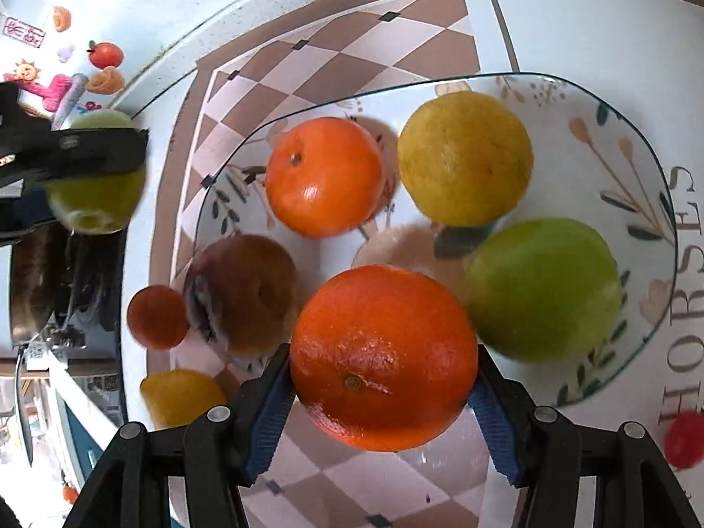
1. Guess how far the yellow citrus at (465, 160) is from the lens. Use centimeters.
~10.9 centimeters.
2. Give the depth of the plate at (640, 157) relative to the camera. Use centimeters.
~10.6 centimeters.
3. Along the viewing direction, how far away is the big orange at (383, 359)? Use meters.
~0.084 meters.
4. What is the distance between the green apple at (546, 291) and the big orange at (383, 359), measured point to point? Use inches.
~2.1 inches.
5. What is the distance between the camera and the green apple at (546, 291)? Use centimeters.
~9.1 centimeters.
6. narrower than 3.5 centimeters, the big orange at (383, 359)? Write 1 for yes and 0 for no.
0
